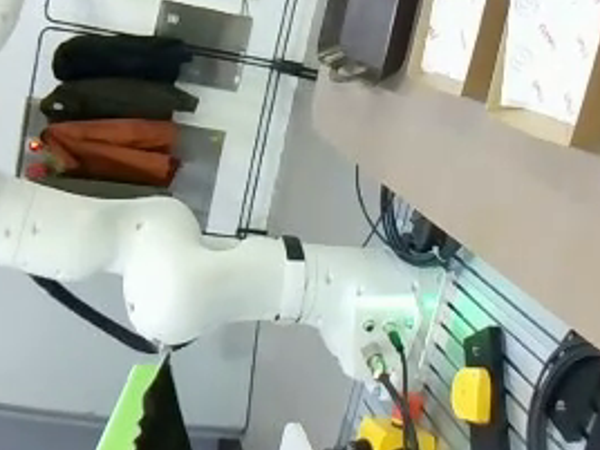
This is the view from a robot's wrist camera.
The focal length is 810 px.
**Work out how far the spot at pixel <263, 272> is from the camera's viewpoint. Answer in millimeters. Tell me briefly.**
It's about 1046mm away.

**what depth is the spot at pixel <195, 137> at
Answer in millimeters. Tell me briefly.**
Maybe 4262mm.

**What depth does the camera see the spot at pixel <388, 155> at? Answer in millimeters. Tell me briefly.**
Looks like 894mm.

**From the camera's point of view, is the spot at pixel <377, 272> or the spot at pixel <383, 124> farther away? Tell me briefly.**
The spot at pixel <377, 272>, it's more distant.

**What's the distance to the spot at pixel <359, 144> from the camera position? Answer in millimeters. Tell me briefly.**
That's 995mm.

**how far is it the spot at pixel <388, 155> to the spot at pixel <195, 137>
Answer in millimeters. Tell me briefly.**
They're about 3451mm apart.

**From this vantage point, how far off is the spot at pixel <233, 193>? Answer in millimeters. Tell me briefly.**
It's 4414mm away.

